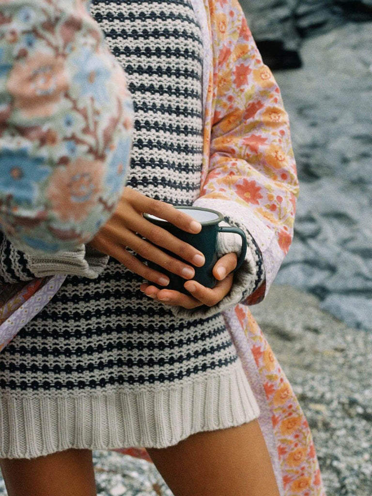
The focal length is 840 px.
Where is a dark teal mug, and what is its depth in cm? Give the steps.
Position in the image: (199, 243)
Opposite edges: (175, 289), (215, 210)
Apparent size = sqrt((215 - 175)^2 + (289 - 210)^2) = 89 px
Actual size ≈ 9.3 cm
Depth = focal length * actual size / apparent size = 840 * 9.3 / 89 = 87.8 cm
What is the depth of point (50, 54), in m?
0.58
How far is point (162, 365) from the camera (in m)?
0.94
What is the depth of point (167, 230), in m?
0.86
